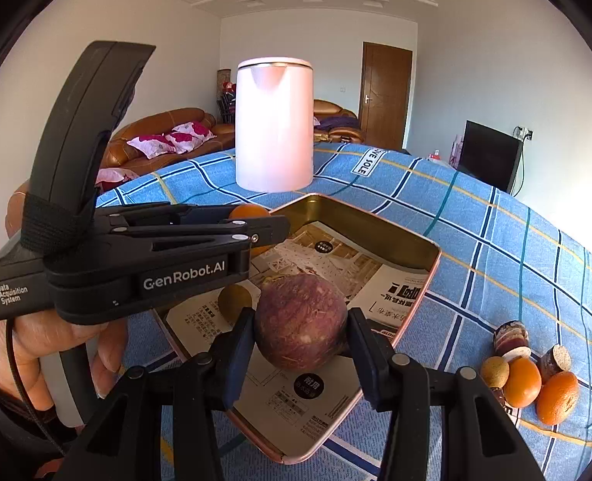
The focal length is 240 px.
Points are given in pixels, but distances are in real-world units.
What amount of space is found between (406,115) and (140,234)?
461.9 centimetres

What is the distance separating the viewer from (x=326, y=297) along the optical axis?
10.3 centimetres

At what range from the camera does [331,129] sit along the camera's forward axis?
311.3cm

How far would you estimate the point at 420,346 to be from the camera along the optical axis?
0.150 meters

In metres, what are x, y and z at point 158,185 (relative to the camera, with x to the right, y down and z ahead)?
(-0.235, -0.097, 0.348)

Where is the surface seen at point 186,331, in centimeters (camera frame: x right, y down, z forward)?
(-8.4, 6.8, 15.8)

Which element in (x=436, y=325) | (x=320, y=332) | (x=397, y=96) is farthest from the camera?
(x=397, y=96)

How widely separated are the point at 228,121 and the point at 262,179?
12.444 feet

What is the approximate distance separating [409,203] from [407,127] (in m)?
4.301

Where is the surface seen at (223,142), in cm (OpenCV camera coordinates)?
(-84.7, -115.6, 253.7)

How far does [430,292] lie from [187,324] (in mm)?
217

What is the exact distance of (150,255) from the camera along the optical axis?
6.5cm

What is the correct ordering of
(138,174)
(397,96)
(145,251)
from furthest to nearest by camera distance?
(397,96) → (138,174) → (145,251)

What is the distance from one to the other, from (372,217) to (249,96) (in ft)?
0.812

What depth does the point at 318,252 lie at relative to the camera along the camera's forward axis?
242 millimetres

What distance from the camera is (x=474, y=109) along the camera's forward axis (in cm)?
153.0

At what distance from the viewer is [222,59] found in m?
3.304

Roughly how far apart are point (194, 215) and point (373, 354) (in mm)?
140

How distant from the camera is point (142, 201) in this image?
1.062ft

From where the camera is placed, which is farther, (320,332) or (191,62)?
(191,62)

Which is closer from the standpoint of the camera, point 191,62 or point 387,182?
point 387,182

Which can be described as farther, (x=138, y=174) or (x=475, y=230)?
(x=138, y=174)

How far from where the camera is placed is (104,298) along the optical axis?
53 mm
